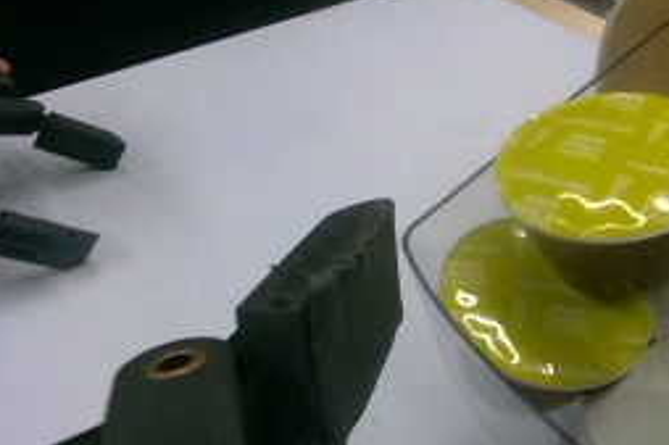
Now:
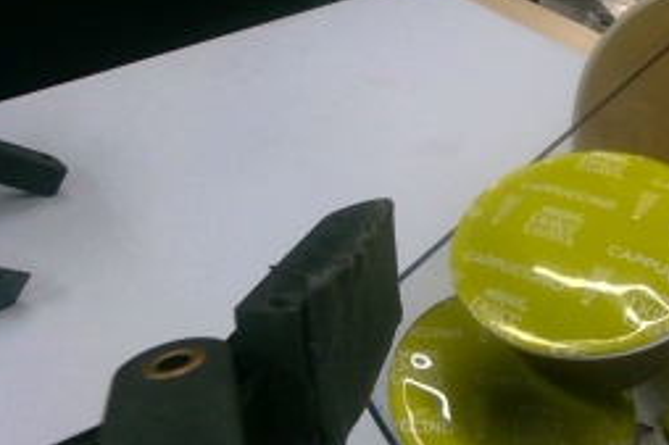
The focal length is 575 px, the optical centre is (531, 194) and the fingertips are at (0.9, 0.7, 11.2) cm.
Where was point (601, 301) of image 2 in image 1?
[622, 200]
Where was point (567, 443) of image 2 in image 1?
[592, 335]
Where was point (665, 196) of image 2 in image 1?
out of view
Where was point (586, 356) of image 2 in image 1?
[610, 240]
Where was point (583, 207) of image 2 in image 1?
[606, 133]
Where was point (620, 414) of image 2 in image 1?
[637, 316]
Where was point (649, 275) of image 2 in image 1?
[662, 181]
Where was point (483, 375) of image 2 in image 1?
[520, 281]
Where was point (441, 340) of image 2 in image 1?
[483, 255]
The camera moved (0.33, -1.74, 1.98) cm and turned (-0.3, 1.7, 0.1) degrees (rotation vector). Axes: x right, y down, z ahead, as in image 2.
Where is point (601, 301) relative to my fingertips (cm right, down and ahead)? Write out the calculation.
Same point in image 1: (622, 200)
Lens distortion: small
With the camera's turn undone = (622, 200) rotated by (0.3, -1.7, -0.1) degrees = (605, 197)
Disparity in y = 197 − 301 = -104 px
Pixels from centre = 197 − 194 = 3 px
Depth = (focal length × move down − pixels from centre × move ahead) ÷ disparity = (575 × (-1.74) − 3 × 1.98) ÷ (-104) = (-1000.5 − 5.94) ÷ (-104) = -1006.44 ÷ (-104) = 9.7 cm
Right of the camera = (x − centre x) × depth ÷ focal length = (601 − 531) × 9.7 ÷ 575 = 1.2 cm
Down from the camera = (y − centre y) × depth ÷ focal length = (301 − 194) × 9.7 ÷ 575 = 1.8 cm
Offset = (right, down, depth) − fingertips = (1.2, 1.8, 9.7) − (0.9, 0.7, 11.2) = (0.3, 1.1, -1.5) cm
Between the fingers? yes
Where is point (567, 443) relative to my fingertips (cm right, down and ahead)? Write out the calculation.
Same point in image 1: (592, 335)
Lens distortion: small
With the camera's turn undone = (592, 335) rotated by (0.3, -1.7, -0.1) degrees = (575, 331)
Disparity in y = 331 − 443 = -112 px
Pixels from centre = 331 − 194 = 137 px
Depth = (focal length × move down − pixels from centre × move ahead) ÷ disparity = (575 × (-1.74) − 137 × 1.98) ÷ (-112) = (-1000.5 − 271.26) ÷ (-112) = -1271.76 ÷ (-112) = 11.4 cm
Right of the camera = (x − centre x) × depth ÷ focal length = (567 − 531) × 11.4 ÷ 575 = 0.7 cm
Down from the camera = (y − centre y) × depth ÷ focal length = (443 − 194) × 11.4 ÷ 575 = 4.9 cm
Offset = (right, down, depth) − fingertips = (0.7, 4.9, 11.4) − (0.9, 0.7, 11.2) = (-0.2, 4.2, 0.2) cm
Between the fingers? no
